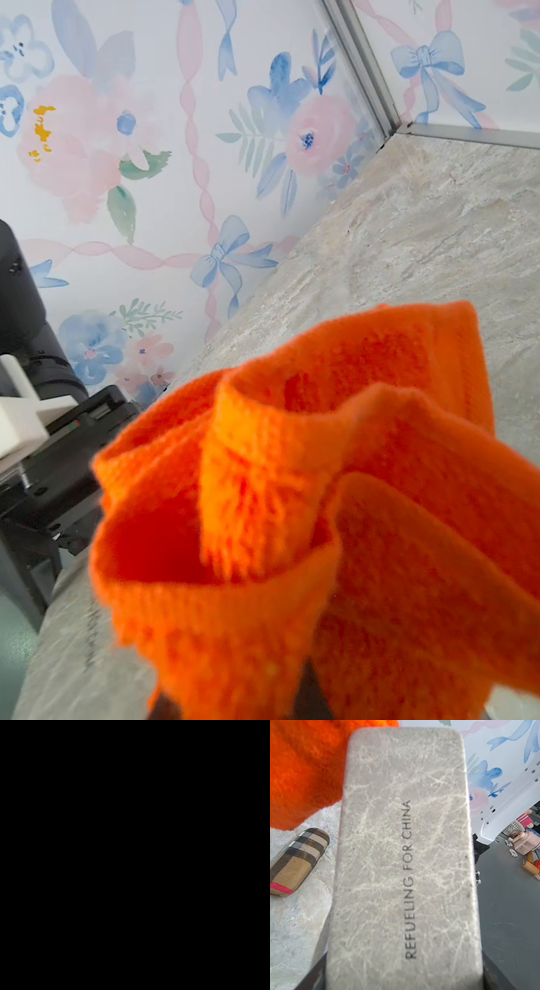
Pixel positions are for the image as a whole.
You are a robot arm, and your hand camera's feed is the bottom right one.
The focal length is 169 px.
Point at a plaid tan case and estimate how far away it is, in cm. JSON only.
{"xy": [295, 862], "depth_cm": 33.1}
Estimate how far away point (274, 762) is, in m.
0.094
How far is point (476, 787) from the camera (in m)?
0.665
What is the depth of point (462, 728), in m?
0.544
